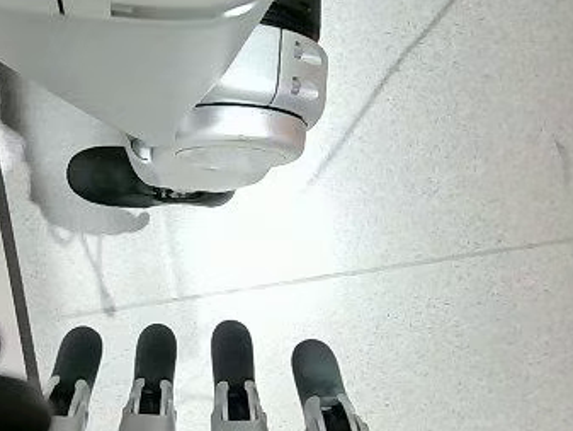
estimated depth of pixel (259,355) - 0.540 metres
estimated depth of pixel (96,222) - 0.508 metres
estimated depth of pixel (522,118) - 0.598 metres
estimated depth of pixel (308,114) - 0.264 metres
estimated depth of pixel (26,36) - 0.124 metres
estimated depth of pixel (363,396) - 0.560 metres
